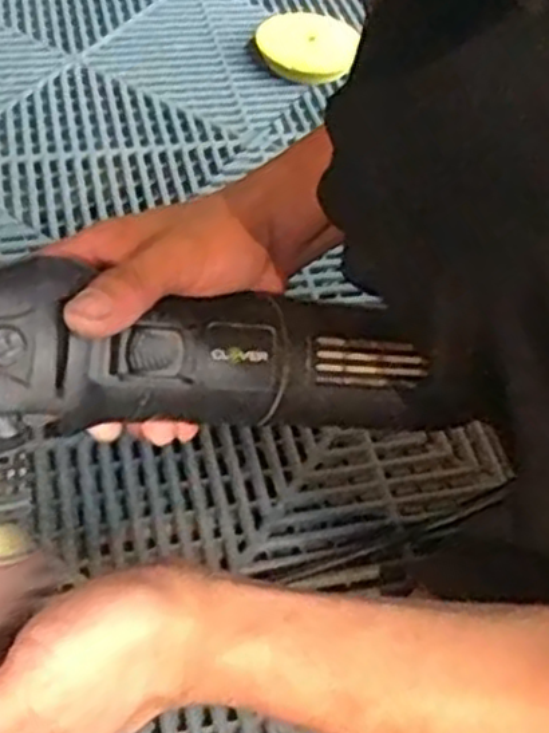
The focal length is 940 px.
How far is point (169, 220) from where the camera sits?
16.01 inches

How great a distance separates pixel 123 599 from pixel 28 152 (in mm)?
520

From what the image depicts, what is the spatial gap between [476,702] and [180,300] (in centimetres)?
18.9

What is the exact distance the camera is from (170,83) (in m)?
0.825

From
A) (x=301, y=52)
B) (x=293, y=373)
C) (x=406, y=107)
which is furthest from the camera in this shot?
(x=301, y=52)

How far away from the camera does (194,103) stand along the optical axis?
810 millimetres

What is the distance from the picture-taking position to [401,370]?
0.435m

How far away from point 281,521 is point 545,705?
0.933 ft

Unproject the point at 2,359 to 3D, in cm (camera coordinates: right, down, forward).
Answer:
(-10.6, -0.3, 35.9)

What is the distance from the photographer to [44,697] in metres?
0.308

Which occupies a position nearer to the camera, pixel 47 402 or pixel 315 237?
pixel 47 402

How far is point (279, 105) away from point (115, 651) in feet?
1.973

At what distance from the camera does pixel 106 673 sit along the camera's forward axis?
317 millimetres

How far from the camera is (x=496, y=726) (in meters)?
0.300

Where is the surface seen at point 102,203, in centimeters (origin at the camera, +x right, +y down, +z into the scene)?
(-13.7, -13.0, 72.9)

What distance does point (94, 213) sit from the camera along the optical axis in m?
0.727

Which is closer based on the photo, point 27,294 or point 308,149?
point 27,294

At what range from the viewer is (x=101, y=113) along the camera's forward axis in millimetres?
795

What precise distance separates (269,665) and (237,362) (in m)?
0.129

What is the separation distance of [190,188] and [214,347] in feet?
1.244

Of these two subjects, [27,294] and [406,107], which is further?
[27,294]

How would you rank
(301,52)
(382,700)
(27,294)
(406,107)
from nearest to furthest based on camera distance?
(406,107) < (382,700) < (27,294) < (301,52)

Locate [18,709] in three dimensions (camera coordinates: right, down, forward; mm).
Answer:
(-82, 108, 307)
